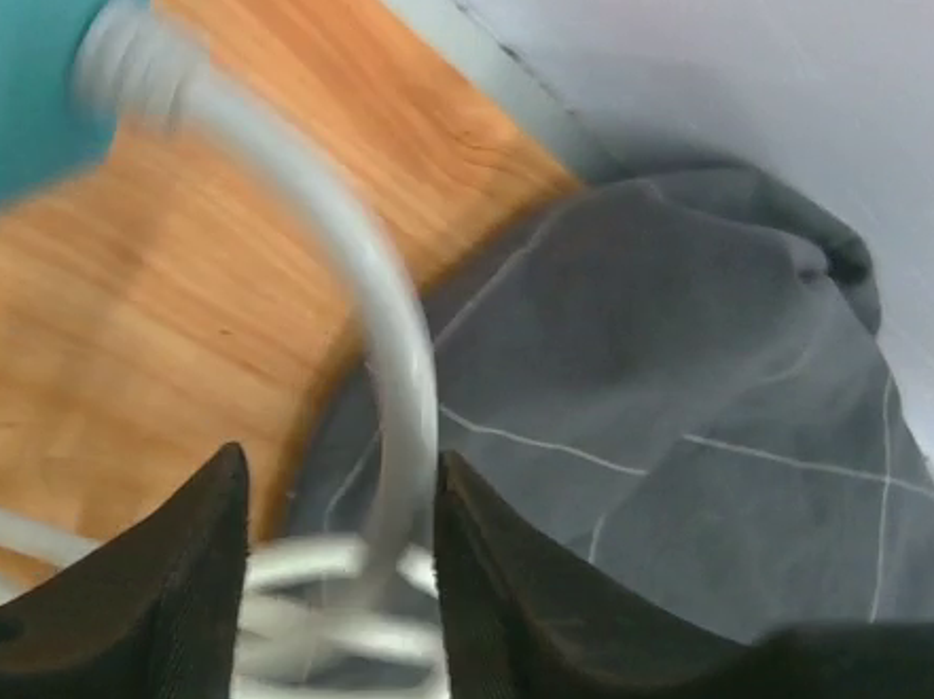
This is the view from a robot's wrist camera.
Relative to my gripper, is the grey checked cloth at pixel [680, 399] on the left or the right?
right
Tool tip moves 14 centimetres along its heading. Still short of the grey checked cloth at pixel [680, 399] afterwards?
no
